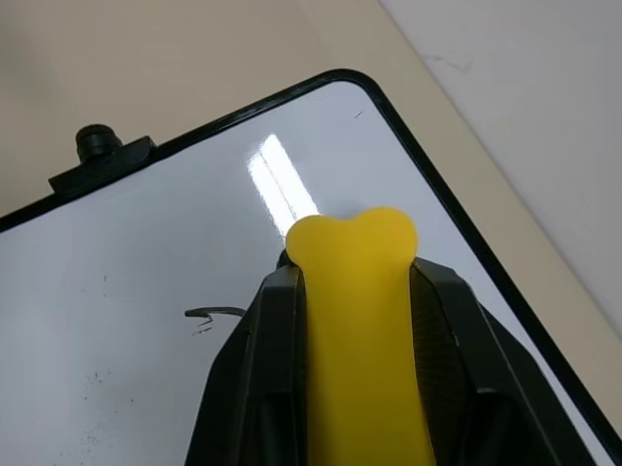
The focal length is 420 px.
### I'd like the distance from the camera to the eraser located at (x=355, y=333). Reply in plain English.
Somewhere near 9.0 cm.

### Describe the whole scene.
A yellow object with a two-lobed end is held between black gripper jaws in front of a white board with a black frame. The board has a few dark marks and a bright reflection on it. Beige and pale surfaces are visible beyond the frame.

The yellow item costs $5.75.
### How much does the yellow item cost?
The yellow item costs $5.75.

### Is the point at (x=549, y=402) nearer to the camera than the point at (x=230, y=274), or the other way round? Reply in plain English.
The point at (x=549, y=402) is closer to the camera.

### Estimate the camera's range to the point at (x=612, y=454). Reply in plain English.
Estimated at 9.8 cm.

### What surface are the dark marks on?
A white board with a black frame

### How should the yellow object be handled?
Keep a firm, even grip on both of its sides so it doesn't twist or slip.

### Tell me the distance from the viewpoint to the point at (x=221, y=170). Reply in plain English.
The camera is 13.1 cm from the point at (x=221, y=170).

